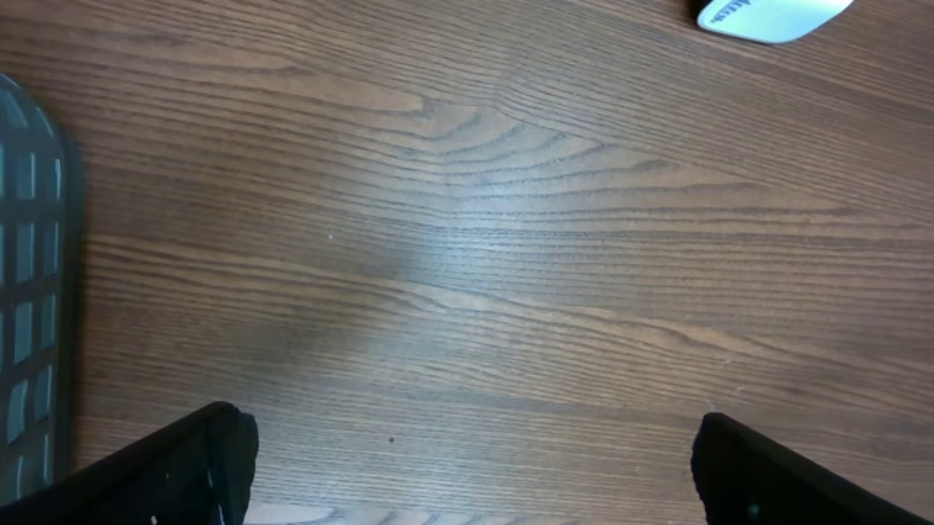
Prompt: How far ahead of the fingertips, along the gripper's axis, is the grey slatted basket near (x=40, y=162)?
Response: 149 mm

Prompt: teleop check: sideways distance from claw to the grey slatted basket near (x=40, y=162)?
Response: 202 mm to the left

